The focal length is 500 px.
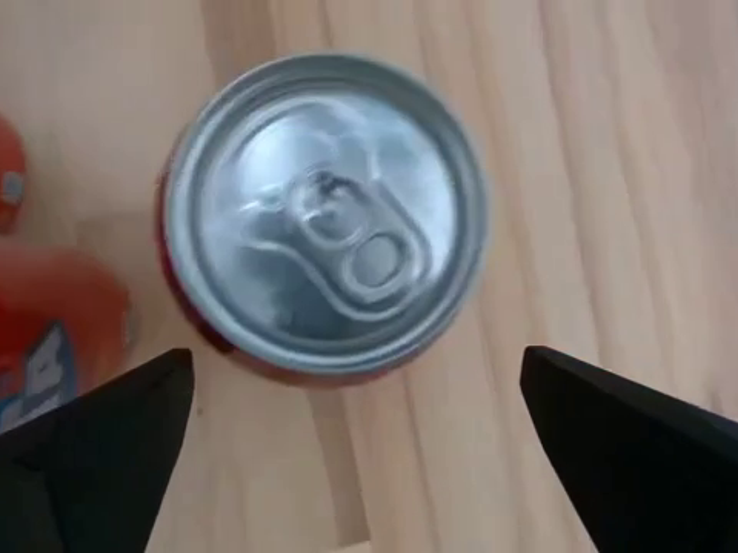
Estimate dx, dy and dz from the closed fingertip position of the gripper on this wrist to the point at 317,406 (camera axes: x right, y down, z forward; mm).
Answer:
(-20, 34, 94)

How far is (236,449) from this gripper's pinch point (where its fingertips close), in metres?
0.113

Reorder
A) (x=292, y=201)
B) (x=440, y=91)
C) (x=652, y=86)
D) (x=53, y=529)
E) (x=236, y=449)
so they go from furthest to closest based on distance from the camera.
(x=652, y=86) > (x=440, y=91) > (x=236, y=449) > (x=292, y=201) > (x=53, y=529)

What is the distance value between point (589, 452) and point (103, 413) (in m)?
0.079

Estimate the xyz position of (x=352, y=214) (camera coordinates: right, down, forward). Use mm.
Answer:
(-3, -10, 85)

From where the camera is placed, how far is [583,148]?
234 millimetres

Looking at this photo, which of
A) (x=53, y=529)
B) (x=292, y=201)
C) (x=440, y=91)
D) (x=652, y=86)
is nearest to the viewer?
(x=53, y=529)

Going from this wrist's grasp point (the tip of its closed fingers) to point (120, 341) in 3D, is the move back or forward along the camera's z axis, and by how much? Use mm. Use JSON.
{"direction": "forward", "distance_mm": 64}

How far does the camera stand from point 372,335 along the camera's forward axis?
0.274ft

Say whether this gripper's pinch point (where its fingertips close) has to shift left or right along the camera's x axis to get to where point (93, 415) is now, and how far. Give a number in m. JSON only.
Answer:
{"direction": "left", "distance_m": 0.039}

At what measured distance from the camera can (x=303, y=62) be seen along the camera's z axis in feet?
0.261

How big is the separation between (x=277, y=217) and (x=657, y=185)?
0.716 feet

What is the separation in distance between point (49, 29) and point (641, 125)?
25.9 cm

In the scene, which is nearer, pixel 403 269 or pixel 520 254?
pixel 403 269

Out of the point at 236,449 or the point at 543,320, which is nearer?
the point at 236,449

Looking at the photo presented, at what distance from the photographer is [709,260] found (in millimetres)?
245

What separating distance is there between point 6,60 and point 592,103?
250mm

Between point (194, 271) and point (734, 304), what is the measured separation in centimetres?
25.9

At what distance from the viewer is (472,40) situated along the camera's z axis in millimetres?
225

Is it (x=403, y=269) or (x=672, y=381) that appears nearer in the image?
(x=403, y=269)

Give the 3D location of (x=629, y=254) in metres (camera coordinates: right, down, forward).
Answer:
(0.116, -0.010, 0.237)

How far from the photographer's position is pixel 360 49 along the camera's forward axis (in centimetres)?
21.3

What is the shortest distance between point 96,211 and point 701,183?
26.8cm

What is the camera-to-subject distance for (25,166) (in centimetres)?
17.9

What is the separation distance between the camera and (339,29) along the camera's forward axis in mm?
212

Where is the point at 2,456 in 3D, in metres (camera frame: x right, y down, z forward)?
(-0.045, 0.022, 0.055)

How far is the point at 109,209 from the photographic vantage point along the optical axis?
189mm
